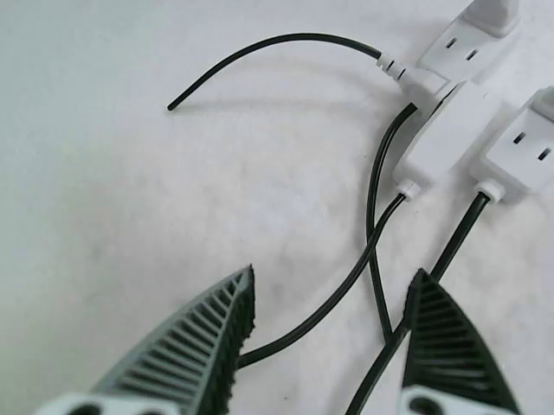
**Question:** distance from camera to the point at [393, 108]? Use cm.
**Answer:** 18.1

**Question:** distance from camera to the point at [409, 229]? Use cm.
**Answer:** 16.3

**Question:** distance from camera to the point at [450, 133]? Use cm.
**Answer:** 15.1

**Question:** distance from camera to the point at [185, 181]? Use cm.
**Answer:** 18.5

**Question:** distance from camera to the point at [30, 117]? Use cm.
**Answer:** 20.7

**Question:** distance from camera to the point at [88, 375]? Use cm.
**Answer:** 16.7

